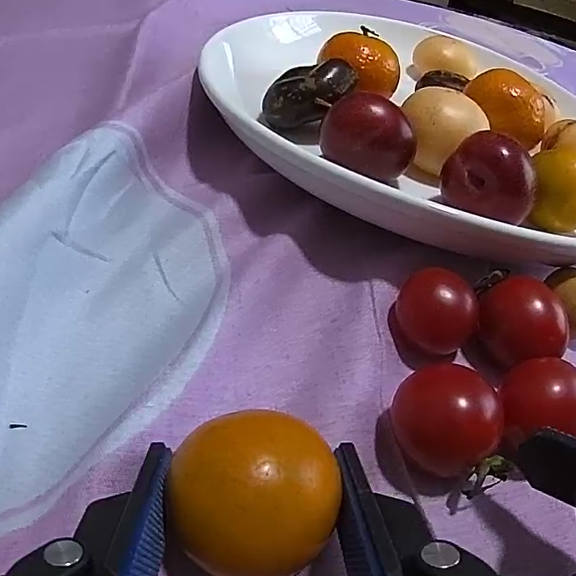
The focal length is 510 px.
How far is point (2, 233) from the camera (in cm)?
14.9
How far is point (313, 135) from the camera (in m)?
0.226
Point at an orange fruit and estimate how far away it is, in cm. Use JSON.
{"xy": [254, 499], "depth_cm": 9.5}
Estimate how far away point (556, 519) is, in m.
0.126
